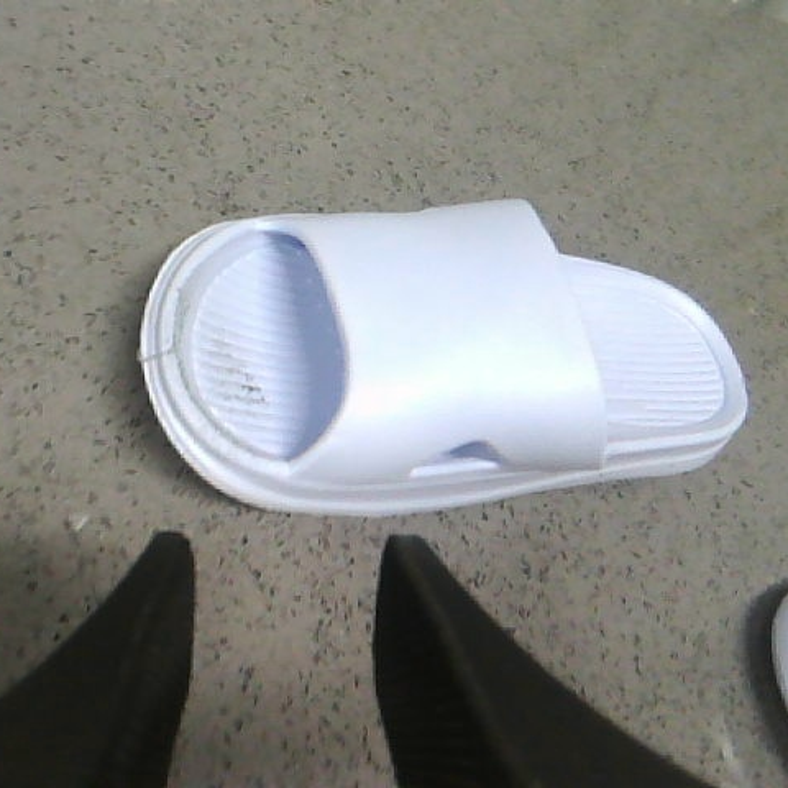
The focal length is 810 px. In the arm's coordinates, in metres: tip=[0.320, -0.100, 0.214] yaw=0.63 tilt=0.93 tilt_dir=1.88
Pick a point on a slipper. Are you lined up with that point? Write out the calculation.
Slipper: pixel (345, 361)
Where the gripper would land, going straight down: (110, 680)
Gap right in the image ≈ 0.042 m
Gap up in the image ≈ 0.078 m
Image right, in the arm's axes = (cos(yaw), sin(yaw)) = (cos(0.63), sin(0.63)) = (0.808, 0.589)
Image up, in the arm's axes = (-sin(yaw), cos(yaw)) = (-0.589, 0.808)
Move = gap right * image right + gap up * image up = 0.042 * (0.808, 0.589) + 0.078 * (-0.589, 0.808) = (-0.012, 0.088) m
Goal = tip + move = (0.320, -0.100) + (-0.012, 0.088) = (0.308, -0.012) m
Distance to move = sqrt((-0.012)^2 + 0.088^2) = 0.089 m
Lined up (within 0.02 m)? 0.089 >= 0.02, so no
